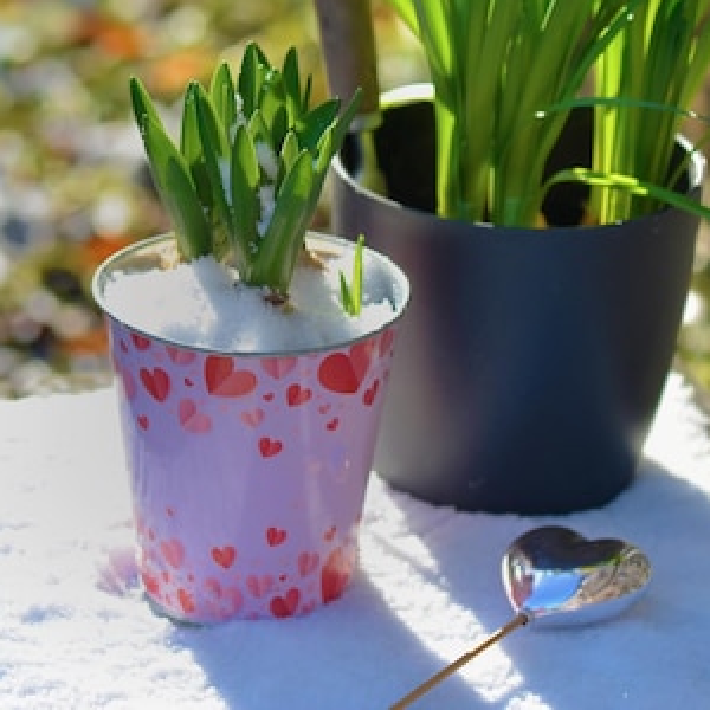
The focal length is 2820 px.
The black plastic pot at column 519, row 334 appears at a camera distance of 1.009m.
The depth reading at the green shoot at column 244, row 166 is 0.932m.
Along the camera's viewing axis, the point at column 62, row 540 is 1.036m out.
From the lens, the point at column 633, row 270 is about 1.002m away.
